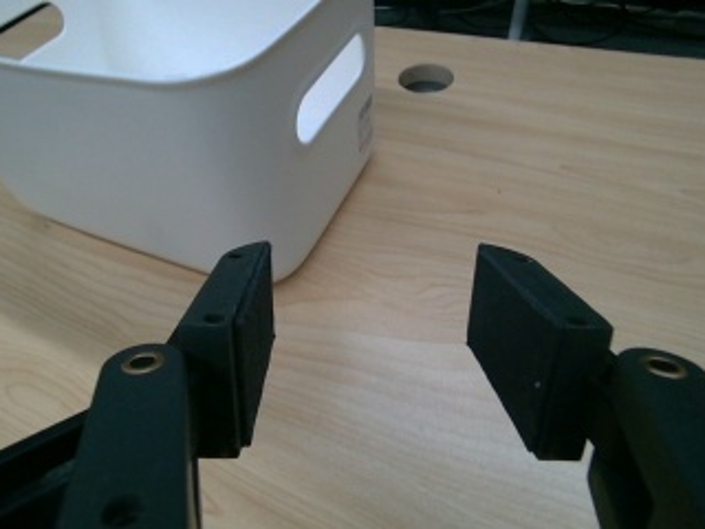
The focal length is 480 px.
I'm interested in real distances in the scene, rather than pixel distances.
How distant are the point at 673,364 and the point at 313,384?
20.5cm

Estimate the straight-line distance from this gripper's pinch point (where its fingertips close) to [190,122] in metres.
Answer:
0.13

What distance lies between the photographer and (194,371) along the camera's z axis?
0.07 meters

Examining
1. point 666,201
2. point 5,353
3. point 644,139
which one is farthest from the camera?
point 644,139

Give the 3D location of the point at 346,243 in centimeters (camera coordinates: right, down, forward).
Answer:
(-0.4, -1.4, 31.9)

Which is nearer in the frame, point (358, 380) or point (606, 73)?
point (358, 380)

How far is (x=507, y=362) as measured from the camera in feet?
0.30

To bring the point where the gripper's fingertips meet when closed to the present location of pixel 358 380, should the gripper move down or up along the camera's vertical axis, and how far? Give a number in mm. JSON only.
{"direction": "down", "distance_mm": 56}

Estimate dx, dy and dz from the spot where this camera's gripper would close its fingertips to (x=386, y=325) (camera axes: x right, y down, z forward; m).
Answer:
(0.015, 0.028, 0.164)

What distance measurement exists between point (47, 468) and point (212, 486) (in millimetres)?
187

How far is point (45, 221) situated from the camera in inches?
14.10

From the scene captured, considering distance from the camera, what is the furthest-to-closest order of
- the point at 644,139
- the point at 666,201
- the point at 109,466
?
the point at 644,139 → the point at 666,201 → the point at 109,466

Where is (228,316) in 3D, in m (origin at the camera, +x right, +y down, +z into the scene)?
(-0.020, 0.008, 0.075)

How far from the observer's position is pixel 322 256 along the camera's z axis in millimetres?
313

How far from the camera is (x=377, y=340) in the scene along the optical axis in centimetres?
27.1

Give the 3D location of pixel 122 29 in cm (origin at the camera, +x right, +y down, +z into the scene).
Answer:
(-19.1, -19.5, 38.7)

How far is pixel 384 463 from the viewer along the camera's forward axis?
23.0 cm

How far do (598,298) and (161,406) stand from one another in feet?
0.89

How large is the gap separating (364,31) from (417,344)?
18.0 cm

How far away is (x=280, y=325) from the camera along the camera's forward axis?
0.28 meters

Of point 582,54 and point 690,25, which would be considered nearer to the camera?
point 582,54

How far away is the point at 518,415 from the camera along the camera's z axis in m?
0.09

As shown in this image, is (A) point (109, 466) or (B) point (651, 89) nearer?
(A) point (109, 466)

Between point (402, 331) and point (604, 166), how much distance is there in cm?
19.8

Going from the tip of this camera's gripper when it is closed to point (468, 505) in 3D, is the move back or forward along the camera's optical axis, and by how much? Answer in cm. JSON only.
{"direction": "forward", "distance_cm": 10.3}

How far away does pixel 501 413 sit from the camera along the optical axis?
0.788ft

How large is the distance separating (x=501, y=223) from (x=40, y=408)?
30.0 centimetres
